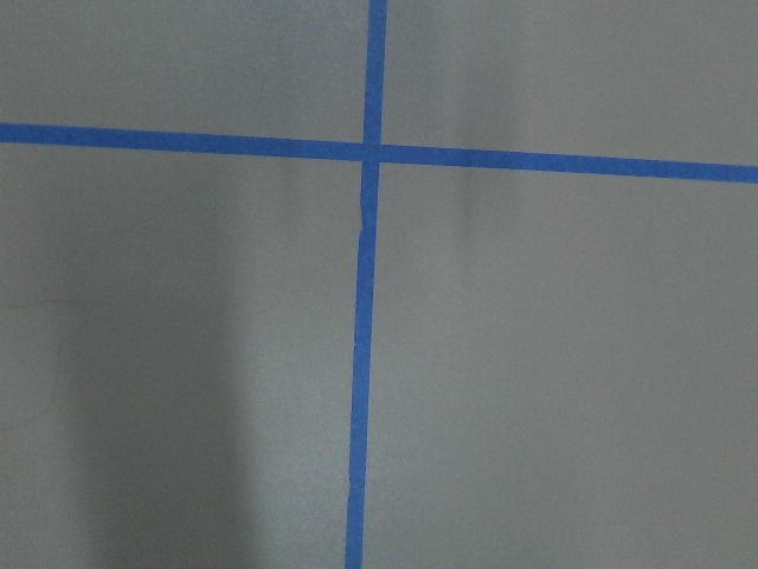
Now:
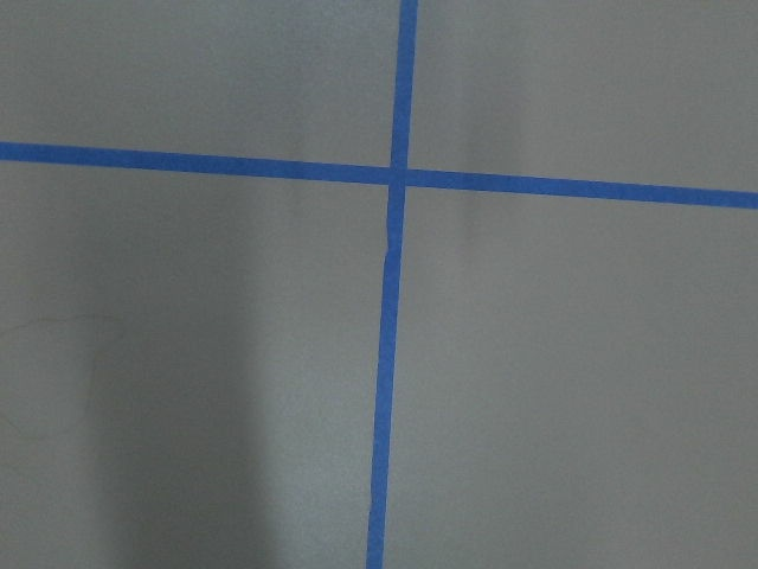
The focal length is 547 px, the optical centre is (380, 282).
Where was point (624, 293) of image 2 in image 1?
[607, 270]
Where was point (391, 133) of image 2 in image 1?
[363, 107]
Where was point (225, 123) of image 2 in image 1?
[190, 99]
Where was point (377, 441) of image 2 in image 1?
[354, 426]
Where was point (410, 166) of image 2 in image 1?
[384, 141]
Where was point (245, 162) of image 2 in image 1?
[212, 140]
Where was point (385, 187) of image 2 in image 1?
[358, 164]
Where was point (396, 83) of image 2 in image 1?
[367, 55]
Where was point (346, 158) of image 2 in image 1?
[317, 133]
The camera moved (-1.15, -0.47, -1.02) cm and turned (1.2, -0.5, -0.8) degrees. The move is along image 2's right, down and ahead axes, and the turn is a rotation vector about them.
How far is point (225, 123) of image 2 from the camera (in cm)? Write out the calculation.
Match in image 1: (190, 99)
Lens distortion: small
Corrected for the turn = (190, 99) rotated by (-1.2, 0.5, 0.8) degrees = (199, 110)
Shift in x = 199 − 225 = -26 px
Pixels from centre = 199 − 380 = -181 px
Depth = (focal length × move right − pixels from centre × move ahead) / shift = (547 × (-1.15) − (-181) × (-1.02)) / (-26) = (-629.05 − 184.62) / (-26) = -813.67 / (-26) = 31.3 cm
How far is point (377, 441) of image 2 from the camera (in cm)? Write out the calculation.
Match in image 1: (354, 426)
Lens distortion: small
Corrected for the turn = (354, 426) rotated by (-1.2, 0.5, 0.8) degrees = (357, 438)
Shift in x = 357 − 377 = -20 px
Pixels from centre = 357 − 380 = -23 px
Depth = (focal length × move right − pixels from centre × move ahead) / shift = (547 × (-1.15) − (-23) × (-1.02)) / (-20) = (-629.05 − 23.46) / (-20) = -652.51 / (-20) = 32.6 cm
